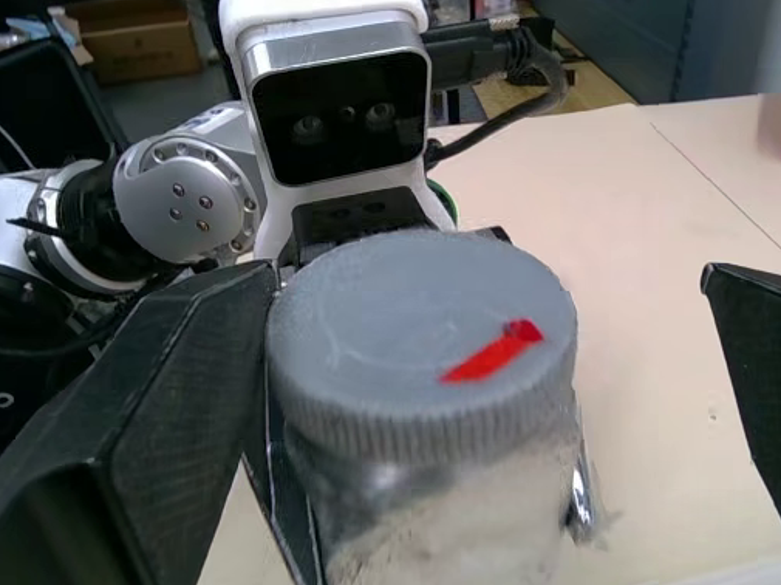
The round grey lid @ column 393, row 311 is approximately 4.3 centimeters in width.
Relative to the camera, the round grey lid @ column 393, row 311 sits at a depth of 9.0 centimeters.
